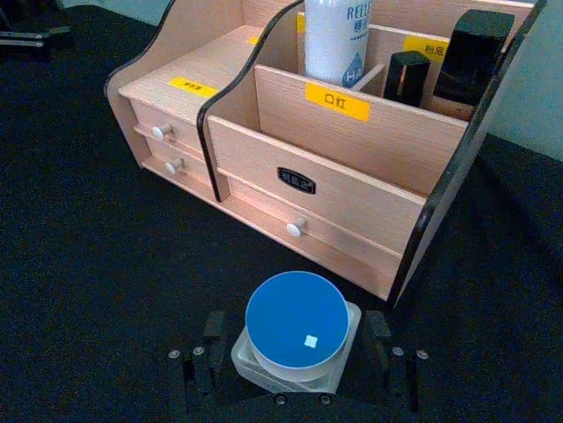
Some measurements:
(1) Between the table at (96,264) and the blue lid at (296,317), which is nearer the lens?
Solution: The blue lid
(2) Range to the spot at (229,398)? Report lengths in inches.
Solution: About 8.1in
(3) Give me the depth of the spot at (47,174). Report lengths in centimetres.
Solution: About 35.6cm
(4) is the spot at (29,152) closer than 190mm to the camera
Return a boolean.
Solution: False
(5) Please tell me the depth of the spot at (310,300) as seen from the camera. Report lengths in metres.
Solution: About 0.182m
